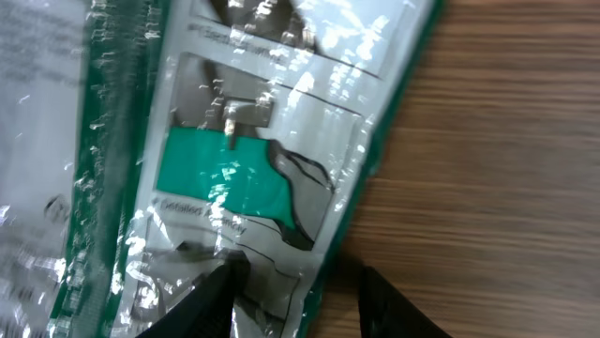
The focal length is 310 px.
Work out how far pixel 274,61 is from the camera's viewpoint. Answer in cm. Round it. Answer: 8 centimetres
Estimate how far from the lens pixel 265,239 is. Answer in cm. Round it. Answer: 9 centimetres
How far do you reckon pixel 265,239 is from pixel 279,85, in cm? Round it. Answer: 4 centimetres
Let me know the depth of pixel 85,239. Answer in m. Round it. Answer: 0.09 metres
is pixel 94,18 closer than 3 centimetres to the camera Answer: nope
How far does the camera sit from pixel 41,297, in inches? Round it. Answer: 4 inches
